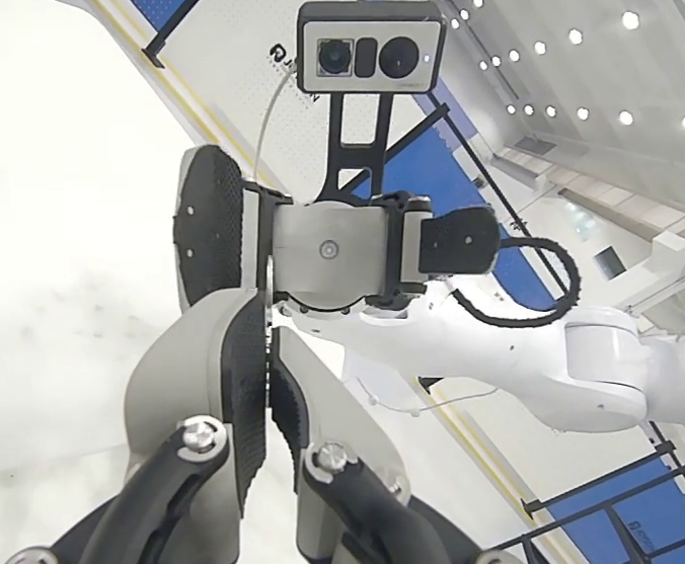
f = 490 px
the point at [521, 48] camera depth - 6.814 m
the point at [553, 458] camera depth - 3.891 m
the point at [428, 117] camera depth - 2.992 m
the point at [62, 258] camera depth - 0.316 m
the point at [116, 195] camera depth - 0.422 m
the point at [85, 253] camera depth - 0.339 m
